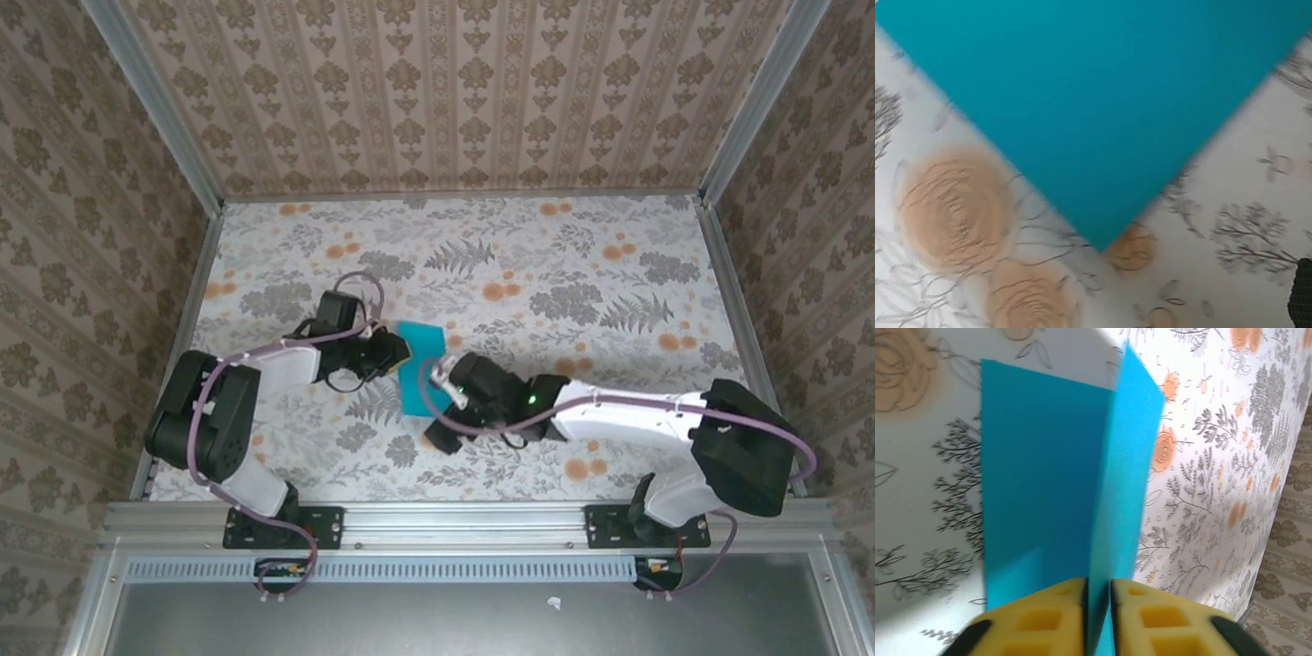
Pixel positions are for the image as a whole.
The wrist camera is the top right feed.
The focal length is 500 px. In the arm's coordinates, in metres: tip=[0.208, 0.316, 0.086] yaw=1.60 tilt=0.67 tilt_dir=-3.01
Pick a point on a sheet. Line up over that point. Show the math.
Sheet: at (1143, 22)
Where the gripper would land: (1067, 254)
Gap right in the picture ≈ 0.027 m
Gap up in the picture ≈ 0.070 m
Picture right, in the arm's axes = (cos(yaw), sin(yaw)) = (cos(1.60), sin(1.60)) = (-0.029, 1.000)
Picture up, in the arm's axes = (-sin(yaw), cos(yaw)) = (-1.000, -0.029)
Move = gap right * picture right + gap up * picture up = 0.027 * (-0.029, 1.000) + 0.070 * (-1.000, -0.029) = (-0.071, 0.025) m
New position = tip + move = (0.208, 0.316) + (-0.071, 0.025) = (0.137, 0.341) m
Length of the move = sqrt((-0.071)^2 + 0.025^2) = 0.075 m
Lined up already (within 0.02 m)? 0.075 >= 0.02, so no
